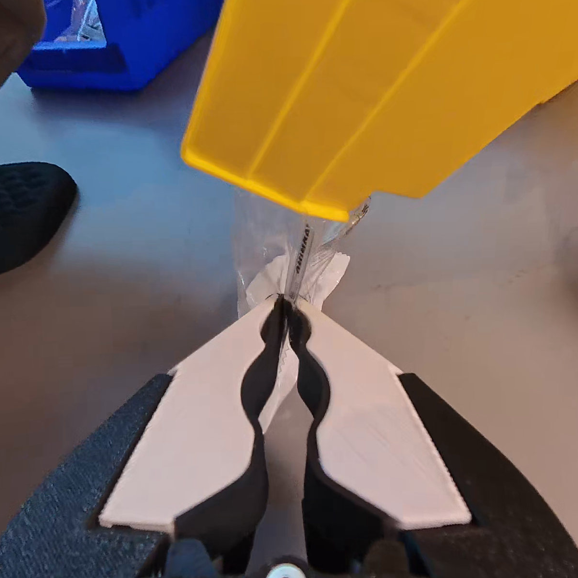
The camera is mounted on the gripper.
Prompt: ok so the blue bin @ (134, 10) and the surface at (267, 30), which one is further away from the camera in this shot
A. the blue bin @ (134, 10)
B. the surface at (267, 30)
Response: A. the blue bin @ (134, 10)

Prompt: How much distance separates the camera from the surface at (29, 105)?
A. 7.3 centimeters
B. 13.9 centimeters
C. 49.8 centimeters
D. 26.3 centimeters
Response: C. 49.8 centimeters

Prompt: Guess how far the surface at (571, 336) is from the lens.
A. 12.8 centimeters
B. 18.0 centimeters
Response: B. 18.0 centimeters

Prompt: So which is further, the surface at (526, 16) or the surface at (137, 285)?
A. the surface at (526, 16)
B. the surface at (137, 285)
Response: B. the surface at (137, 285)

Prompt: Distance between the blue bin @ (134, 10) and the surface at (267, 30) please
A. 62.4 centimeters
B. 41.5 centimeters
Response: B. 41.5 centimeters

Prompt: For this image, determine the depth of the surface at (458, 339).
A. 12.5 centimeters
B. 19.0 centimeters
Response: B. 19.0 centimeters

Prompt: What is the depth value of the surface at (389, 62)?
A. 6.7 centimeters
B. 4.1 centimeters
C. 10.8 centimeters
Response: C. 10.8 centimeters

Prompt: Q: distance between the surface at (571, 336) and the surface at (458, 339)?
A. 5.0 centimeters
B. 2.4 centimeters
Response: A. 5.0 centimeters

